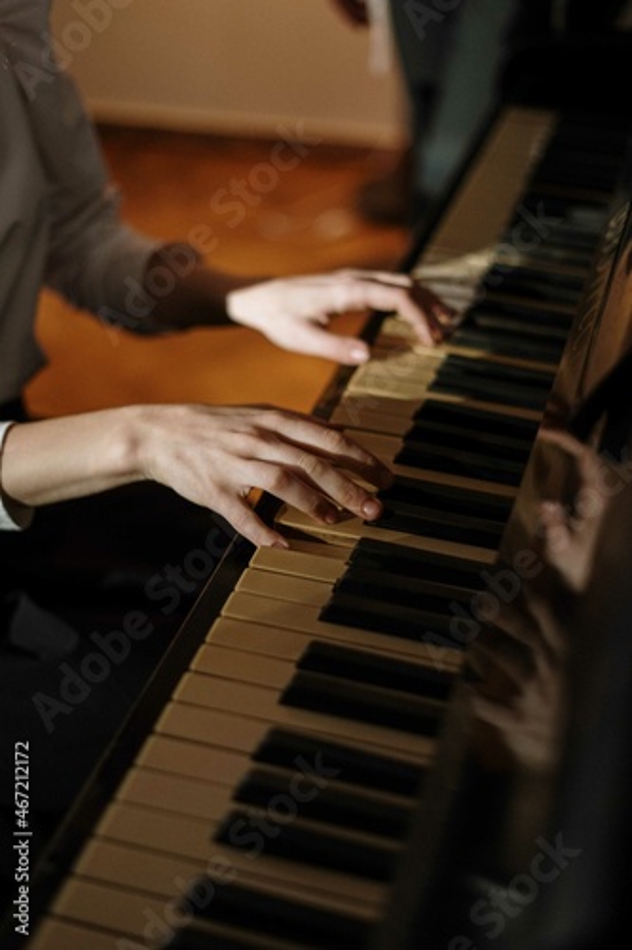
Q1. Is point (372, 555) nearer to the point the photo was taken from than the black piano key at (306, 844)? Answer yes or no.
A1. No

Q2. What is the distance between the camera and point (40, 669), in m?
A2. In camera coordinates, point (40, 669) has a depth of 1.096 metres.

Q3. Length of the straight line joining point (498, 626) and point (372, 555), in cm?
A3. Measured in 3D, the distance from point (498, 626) to point (372, 555) is 11.7 centimetres.

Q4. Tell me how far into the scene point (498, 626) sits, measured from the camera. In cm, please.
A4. Looking through the camera, point (498, 626) is about 87.4 centimetres away.

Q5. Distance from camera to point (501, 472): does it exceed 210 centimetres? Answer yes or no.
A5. No

